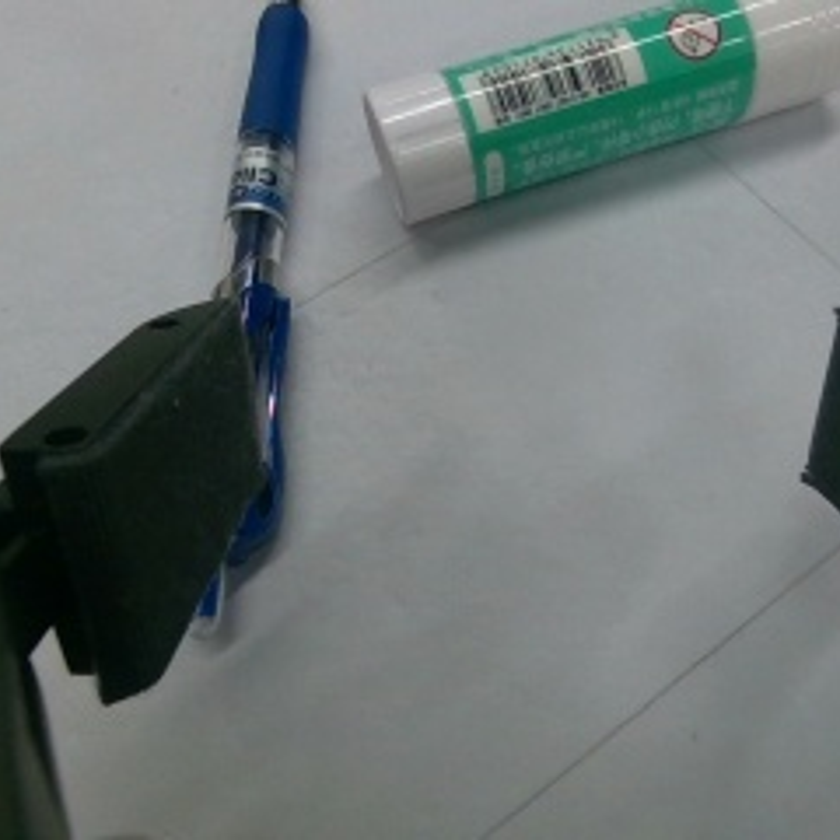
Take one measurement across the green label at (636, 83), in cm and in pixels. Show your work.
Real size ~ 5.7 cm
Opposite edges: (466, 134), (755, 49)
Size in the image = sqrt((755 - 466)**2 + (134 - 49)**2) = 301 px
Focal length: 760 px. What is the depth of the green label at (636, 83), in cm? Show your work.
Depth = focal length * real size / size in the image = 760 * 5.7 / 301 = 14.4 cm
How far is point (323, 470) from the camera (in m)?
0.130
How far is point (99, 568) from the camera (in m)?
0.071
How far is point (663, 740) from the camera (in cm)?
11.0
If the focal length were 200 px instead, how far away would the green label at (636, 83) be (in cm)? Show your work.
Depth = focal length * real size / size in the image = 200 * 5.7 / 301 = 3.8 cm
